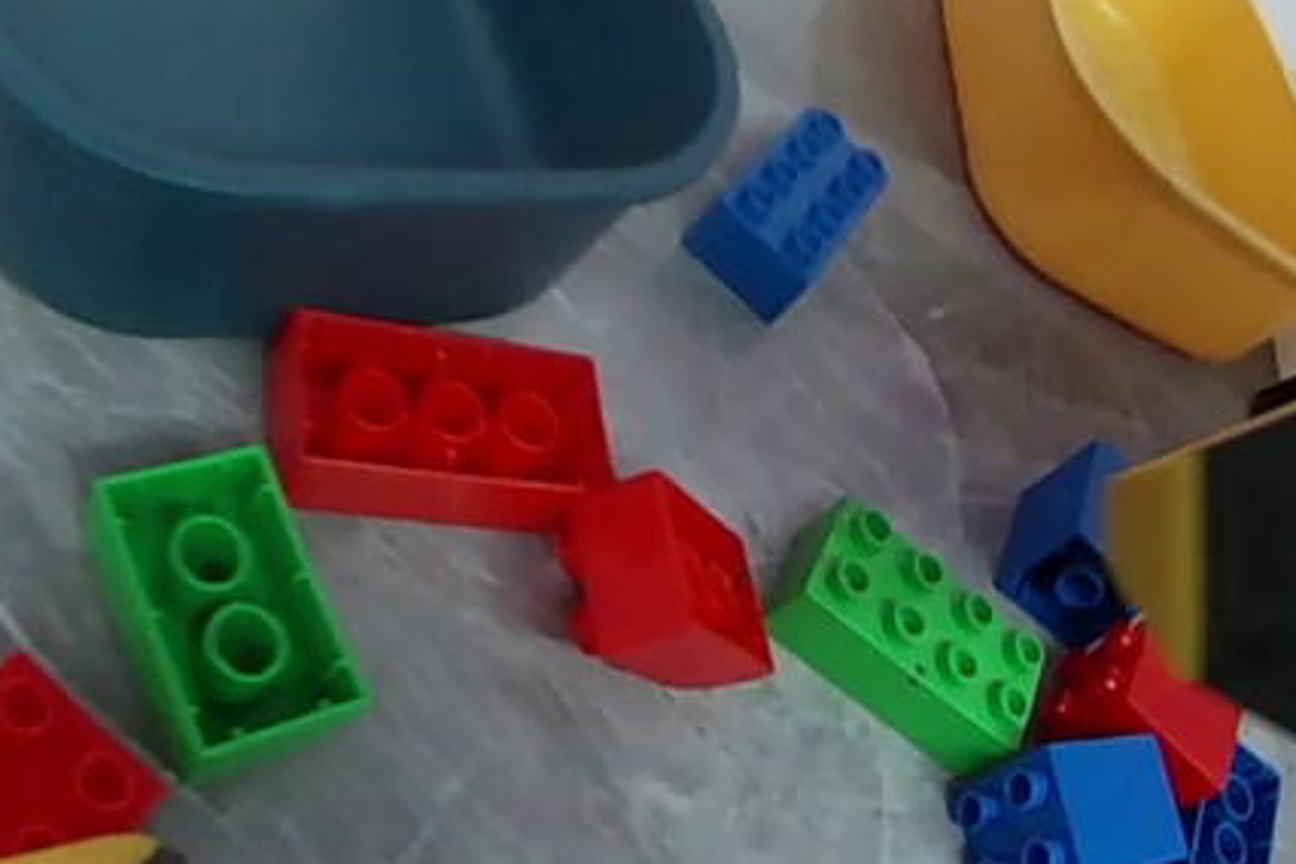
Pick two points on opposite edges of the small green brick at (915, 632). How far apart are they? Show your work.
Real span ~ 3.6 cm
Edges: (858, 705), (956, 581)
Span in the image = sqrt((956 - 858)**2 + (705 - 581)**2) = 158 px
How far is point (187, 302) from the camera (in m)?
0.210
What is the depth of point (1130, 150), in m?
0.370
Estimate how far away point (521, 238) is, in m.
0.231
